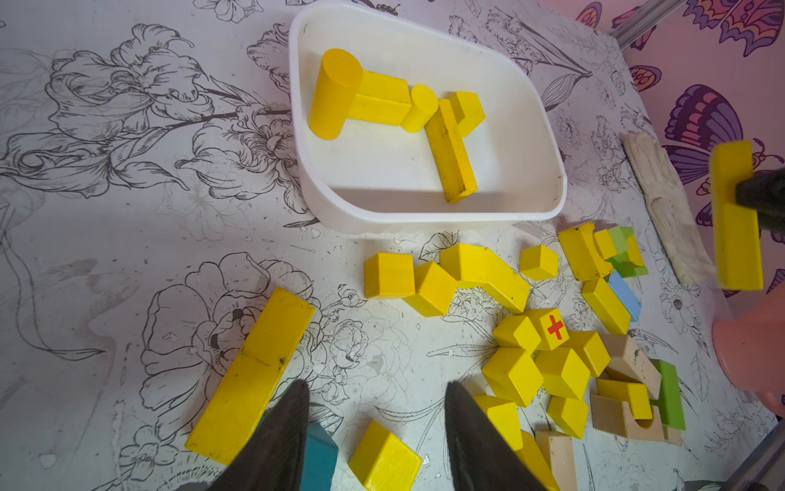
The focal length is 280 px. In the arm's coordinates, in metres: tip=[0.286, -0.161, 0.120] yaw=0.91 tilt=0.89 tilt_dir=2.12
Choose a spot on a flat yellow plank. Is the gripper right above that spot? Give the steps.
Flat yellow plank: pixel (254, 373)
Where the gripper would land: (314, 372)
Error right in the picture ≈ -0.038 m
Error up in the picture ≈ 0.002 m
Picture right, in the arm's axes = (cos(yaw), sin(yaw)) = (cos(0.91), sin(0.91)) = (0.614, 0.790)
Picture up, in the arm's axes = (-sin(yaw), cos(yaw)) = (-0.790, 0.614)
Move = error right × picture right + error up × picture up = -0.038 × (0.614, 0.790) + 0.002 × (-0.790, 0.614) = (-0.025, -0.029) m
Goal = tip + move = (0.286, -0.161) + (-0.025, -0.029) = (0.261, -0.190) m
Length of the move = √((-0.025)² + (-0.029)²) = 0.038 m
Lined up (within 0.02 m)? 0.038 ≥ 0.02, so no
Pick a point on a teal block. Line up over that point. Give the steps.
Teal block: pixel (320, 459)
Where the gripper would land: (314, 372)
Error right in the picture ≈ -0.001 m
Error up in the picture ≈ -0.038 m
Picture right, in the arm's axes = (cos(yaw), sin(yaw)) = (cos(0.91), sin(0.91)) = (0.614, 0.790)
Picture up, in the arm's axes = (-sin(yaw), cos(yaw)) = (-0.790, 0.614)
Move = error right × picture right + error up × picture up = -0.001 × (0.614, 0.790) + (-0.038) × (-0.790, 0.614) = (0.029, -0.024) m
Goal = tip + move = (0.286, -0.161) + (0.029, -0.024) = (0.315, -0.185) m
Length of the move = √(0.029² + (-0.024)²) = 0.038 m
Lined up before moving (within 0.02 m)? 0.038 ≥ 0.02, so no
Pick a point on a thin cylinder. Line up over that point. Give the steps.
Thin cylinder: pixel (419, 109)
Where the gripper would land: (314, 372)
Error right in the picture ≈ 0.072 m
Error up in the picture ≈ 0.210 m
Picture right, in the arm's axes = (cos(yaw), sin(yaw)) = (cos(0.91), sin(0.91)) = (0.614, 0.790)
Picture up, in the arm's axes = (-sin(yaw), cos(yaw)) = (-0.790, 0.614)
Move = error right × picture right + error up × picture up = 0.072 × (0.614, 0.790) + 0.210 × (-0.790, 0.614) = (-0.122, 0.186) m
Goal = tip + move = (0.286, -0.161) + (-0.122, 0.186) = (0.164, 0.025) m
Length of the move = √((-0.122)² + 0.186²) = 0.222 m
Lined up before moving (within 0.02 m)? 0.222 ≥ 0.02, so no
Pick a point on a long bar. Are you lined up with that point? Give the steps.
Long bar: pixel (450, 150)
Where the gripper would land: (314, 372)
Error right in the picture ≈ 0.108 m
Error up in the picture ≈ 0.182 m
Picture right, in the arm's axes = (cos(yaw), sin(yaw)) = (cos(0.91), sin(0.91)) = (0.614, 0.790)
Picture up, in the arm's axes = (-sin(yaw), cos(yaw)) = (-0.790, 0.614)
Move = error right × picture right + error up × picture up = 0.108 × (0.614, 0.790) + 0.182 × (-0.790, 0.614) = (-0.077, 0.197) m
Goal = tip + move = (0.286, -0.161) + (-0.077, 0.197) = (0.209, 0.036) m
Length of the move = √((-0.077)² + 0.197²) = 0.212 m
Lined up (within 0.02 m)? 0.212 ≥ 0.02, so no
